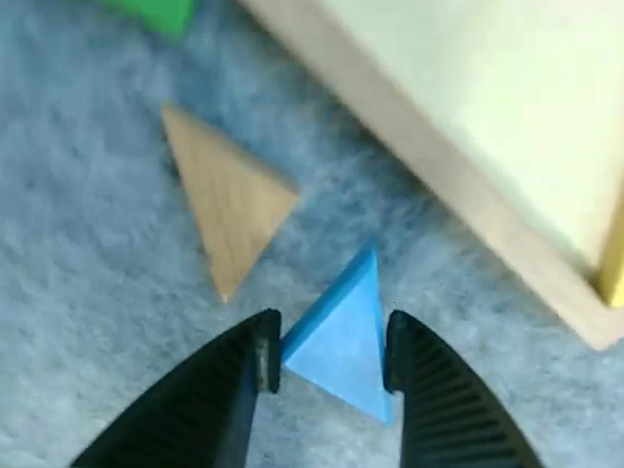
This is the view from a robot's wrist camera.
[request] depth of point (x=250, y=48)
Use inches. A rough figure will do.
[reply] About 4 in.
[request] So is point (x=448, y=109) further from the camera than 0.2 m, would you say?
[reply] No.
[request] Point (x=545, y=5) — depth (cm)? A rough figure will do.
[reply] About 9 cm.
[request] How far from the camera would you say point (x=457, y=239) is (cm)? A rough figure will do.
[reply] About 12 cm.
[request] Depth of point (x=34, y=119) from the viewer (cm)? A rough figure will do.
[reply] About 11 cm.
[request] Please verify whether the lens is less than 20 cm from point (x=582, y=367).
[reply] Yes.
